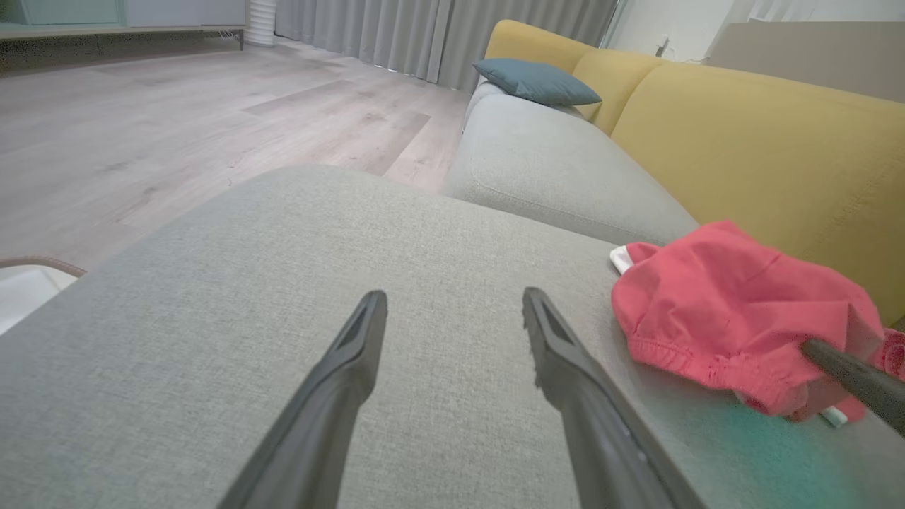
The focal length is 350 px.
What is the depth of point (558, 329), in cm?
8.5
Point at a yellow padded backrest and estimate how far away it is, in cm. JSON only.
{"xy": [771, 150], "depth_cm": 67.4}
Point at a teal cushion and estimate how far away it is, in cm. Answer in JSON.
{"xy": [535, 82], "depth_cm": 152.3}
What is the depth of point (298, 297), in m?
0.240
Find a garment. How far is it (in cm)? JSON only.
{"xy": [721, 302], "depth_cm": 22.5}
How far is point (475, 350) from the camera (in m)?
0.238
